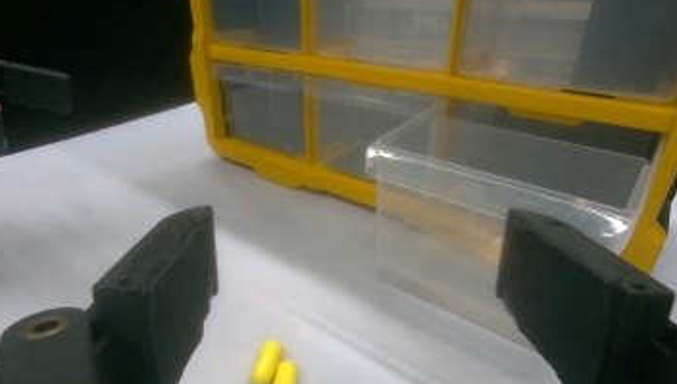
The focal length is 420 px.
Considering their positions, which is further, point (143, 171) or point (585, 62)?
point (143, 171)

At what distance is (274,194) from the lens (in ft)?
1.244

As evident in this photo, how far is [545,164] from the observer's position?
0.236 metres

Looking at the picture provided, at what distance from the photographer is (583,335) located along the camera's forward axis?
7.5 centimetres

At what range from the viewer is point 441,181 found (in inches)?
7.57

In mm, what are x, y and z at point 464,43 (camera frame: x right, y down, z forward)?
(77, -91, 263)

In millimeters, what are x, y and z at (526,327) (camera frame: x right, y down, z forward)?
(40, 29, 91)

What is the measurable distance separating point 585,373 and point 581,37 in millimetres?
207

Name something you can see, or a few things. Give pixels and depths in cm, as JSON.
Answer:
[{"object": "pulled-out drawer", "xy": [452, 227], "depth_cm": 21.0}, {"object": "earplugs", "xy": [274, 377], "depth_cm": 20.3}]

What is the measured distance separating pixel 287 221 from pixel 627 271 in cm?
28.3

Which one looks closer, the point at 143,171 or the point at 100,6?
the point at 143,171

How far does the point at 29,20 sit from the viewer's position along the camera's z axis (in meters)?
0.449

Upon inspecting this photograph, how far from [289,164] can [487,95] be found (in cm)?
18.7

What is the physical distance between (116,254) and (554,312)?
0.298 m

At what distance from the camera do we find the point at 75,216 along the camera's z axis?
1.129 ft

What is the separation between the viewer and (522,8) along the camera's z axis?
23.8cm

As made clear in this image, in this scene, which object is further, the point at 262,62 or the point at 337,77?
the point at 262,62

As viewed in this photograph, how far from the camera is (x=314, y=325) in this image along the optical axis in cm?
24.1
